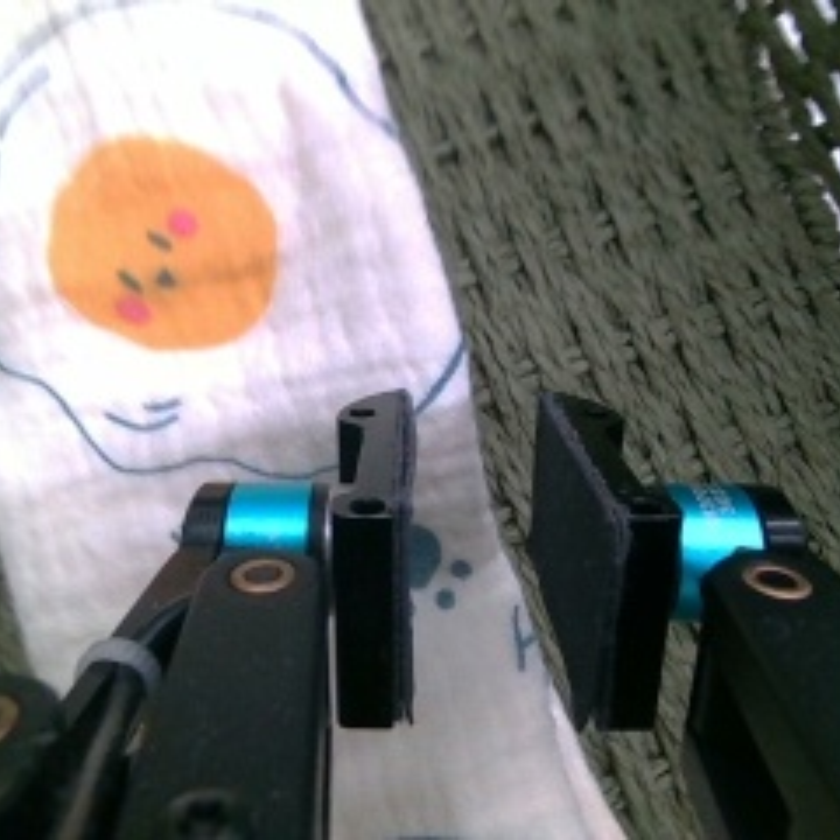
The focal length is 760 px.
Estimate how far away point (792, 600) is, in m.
0.067
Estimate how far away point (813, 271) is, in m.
0.151
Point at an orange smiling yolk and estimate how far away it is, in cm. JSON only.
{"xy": [166, 222], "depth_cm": 13.8}
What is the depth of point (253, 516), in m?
0.083
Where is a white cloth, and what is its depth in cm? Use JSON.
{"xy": [194, 281], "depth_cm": 13.8}
